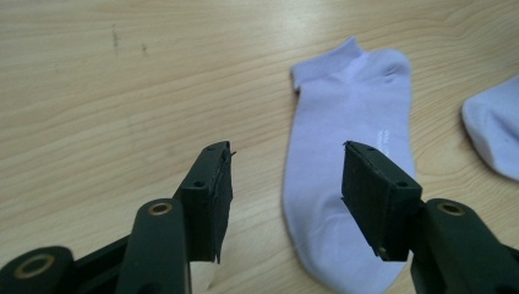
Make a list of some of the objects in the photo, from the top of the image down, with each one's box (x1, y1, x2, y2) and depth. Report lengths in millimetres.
light purple sock: [283, 38, 414, 294], 196 mm
light purple sock: [461, 76, 519, 181], 193 mm

